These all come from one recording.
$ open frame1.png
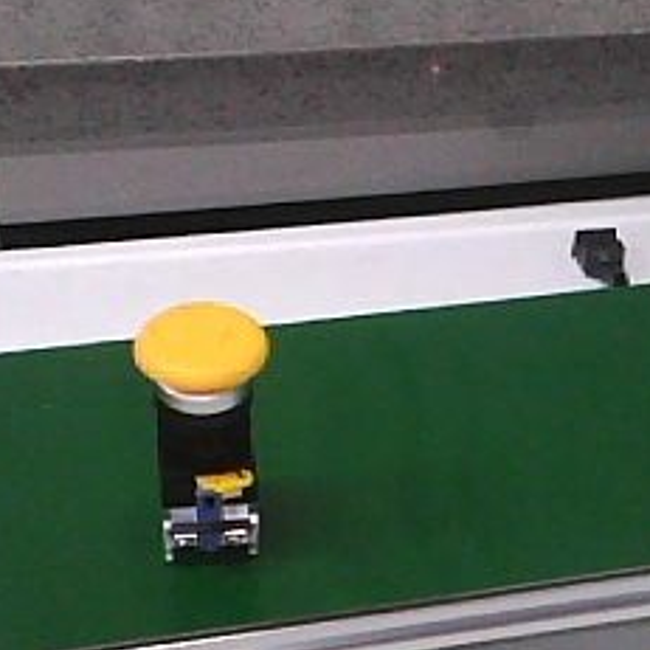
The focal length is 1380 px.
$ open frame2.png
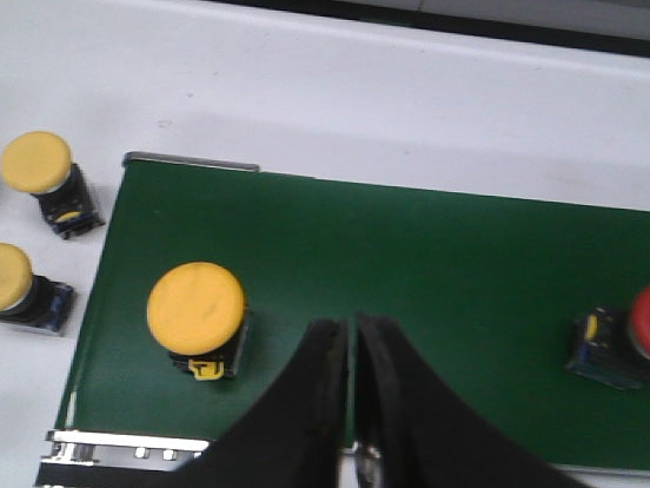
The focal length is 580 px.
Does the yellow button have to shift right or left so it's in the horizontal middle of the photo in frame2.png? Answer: right
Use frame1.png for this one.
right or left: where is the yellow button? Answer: left
